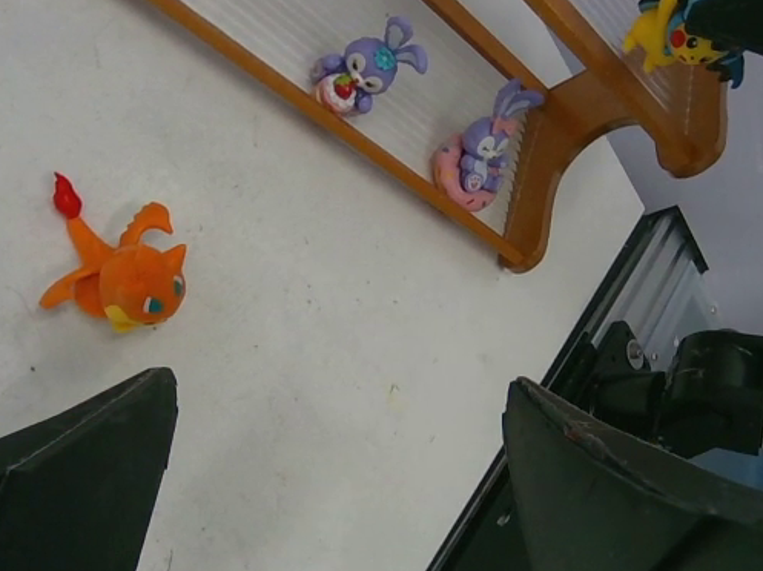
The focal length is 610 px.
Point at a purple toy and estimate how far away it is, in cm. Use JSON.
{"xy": [349, 80], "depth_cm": 39.9}
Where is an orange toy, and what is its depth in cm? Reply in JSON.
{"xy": [131, 284], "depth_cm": 26.8}
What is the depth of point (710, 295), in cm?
74.3
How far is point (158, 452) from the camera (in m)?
0.140
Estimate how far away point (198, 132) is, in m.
0.363
